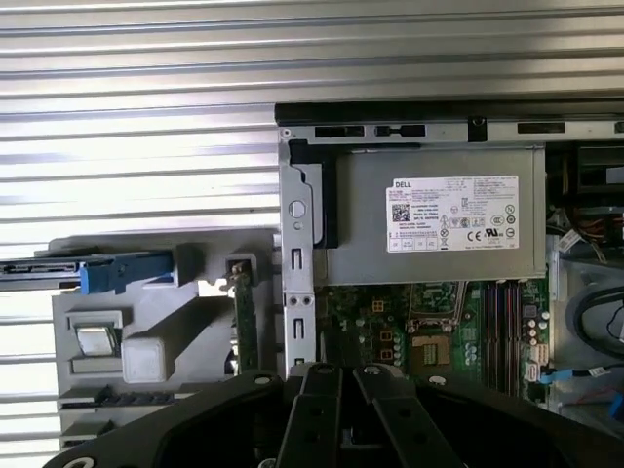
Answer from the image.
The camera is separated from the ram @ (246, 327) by 31 cm.
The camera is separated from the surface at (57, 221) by 38 cm.
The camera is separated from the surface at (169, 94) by 37 cm.
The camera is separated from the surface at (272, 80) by 37 cm.
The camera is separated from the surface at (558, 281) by 38 cm.
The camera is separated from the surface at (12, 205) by 38 cm.
